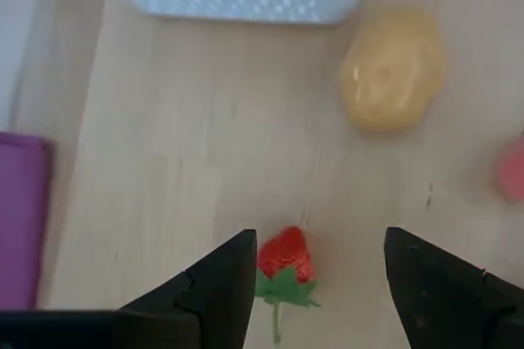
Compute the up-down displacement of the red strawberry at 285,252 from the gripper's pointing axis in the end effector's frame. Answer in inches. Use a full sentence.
Viewed through the wrist-mounted camera, the red strawberry at 285,252 is displaced vertically from the gripper's boresight by 1 inch down.
